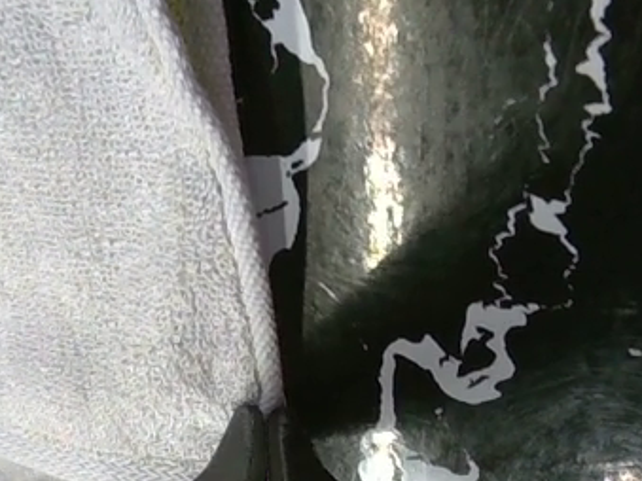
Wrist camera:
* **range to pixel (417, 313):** 12.2 cm
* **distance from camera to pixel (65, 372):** 16.2 cm
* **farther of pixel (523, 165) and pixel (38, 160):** Pixel (38, 160)
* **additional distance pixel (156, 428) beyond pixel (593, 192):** 5.4 cm
